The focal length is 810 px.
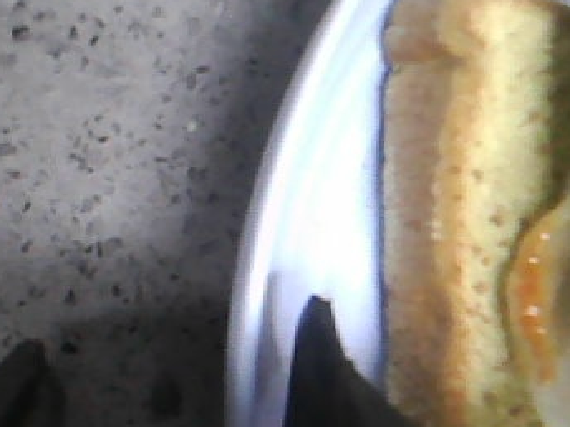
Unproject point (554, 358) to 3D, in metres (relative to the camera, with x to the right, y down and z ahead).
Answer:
(0.045, 0.024, 0.143)

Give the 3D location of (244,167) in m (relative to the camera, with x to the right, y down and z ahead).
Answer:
(-0.007, -0.008, 0.145)

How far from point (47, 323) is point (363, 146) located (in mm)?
66

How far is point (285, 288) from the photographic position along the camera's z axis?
0.14m

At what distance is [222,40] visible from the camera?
143mm

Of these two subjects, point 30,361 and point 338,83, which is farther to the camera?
point 338,83

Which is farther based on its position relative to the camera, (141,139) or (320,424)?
(141,139)

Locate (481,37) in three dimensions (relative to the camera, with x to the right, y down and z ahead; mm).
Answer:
(32, -29, 141)

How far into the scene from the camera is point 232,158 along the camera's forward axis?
0.14m

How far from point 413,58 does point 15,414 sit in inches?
3.58

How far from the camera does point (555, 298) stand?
14.2 centimetres

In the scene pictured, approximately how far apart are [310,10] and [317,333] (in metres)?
0.06

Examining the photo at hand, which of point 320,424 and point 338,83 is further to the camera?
point 338,83

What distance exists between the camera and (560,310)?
14.3 cm

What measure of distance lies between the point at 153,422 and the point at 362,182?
2.26 inches

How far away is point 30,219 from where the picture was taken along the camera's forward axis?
0.408 feet

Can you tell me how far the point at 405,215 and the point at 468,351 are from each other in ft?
0.08

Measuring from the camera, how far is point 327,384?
11.3 cm

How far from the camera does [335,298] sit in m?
0.15

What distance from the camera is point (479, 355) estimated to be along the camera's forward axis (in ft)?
0.46
